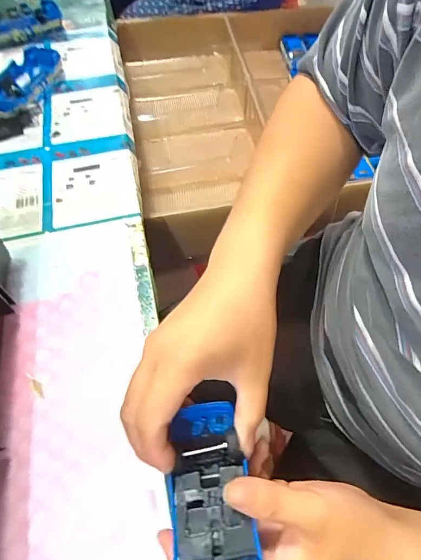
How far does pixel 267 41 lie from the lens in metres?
1.012

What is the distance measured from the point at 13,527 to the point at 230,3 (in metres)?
1.161

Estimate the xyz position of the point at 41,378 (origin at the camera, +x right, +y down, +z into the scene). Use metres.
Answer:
(-0.151, 0.088, 0.367)

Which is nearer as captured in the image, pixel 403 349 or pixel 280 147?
pixel 403 349

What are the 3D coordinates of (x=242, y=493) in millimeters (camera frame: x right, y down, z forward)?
(20, 129, 241)

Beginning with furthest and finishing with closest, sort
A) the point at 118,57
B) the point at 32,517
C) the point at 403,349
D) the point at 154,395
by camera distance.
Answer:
1. the point at 118,57
2. the point at 32,517
3. the point at 403,349
4. the point at 154,395

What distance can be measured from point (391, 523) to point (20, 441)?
0.290 meters

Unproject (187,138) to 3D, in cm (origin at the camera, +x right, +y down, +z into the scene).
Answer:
(-4.8, -30.4, 82.6)

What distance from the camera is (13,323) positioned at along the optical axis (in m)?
0.401

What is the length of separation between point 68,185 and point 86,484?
0.337 metres

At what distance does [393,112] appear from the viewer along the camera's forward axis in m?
0.233

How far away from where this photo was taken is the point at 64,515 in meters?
0.312

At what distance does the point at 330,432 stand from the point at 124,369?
235mm

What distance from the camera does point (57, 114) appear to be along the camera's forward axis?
571 mm

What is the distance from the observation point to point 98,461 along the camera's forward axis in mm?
331

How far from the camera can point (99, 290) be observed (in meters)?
0.406

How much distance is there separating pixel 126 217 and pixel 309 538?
35.2cm

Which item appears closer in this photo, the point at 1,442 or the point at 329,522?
the point at 329,522

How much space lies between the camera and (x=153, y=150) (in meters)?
0.815

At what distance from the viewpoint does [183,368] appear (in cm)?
23.8

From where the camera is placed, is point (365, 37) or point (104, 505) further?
point (104, 505)

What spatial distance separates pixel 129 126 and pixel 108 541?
0.491m

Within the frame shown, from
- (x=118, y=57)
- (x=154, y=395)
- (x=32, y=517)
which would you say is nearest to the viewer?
(x=154, y=395)
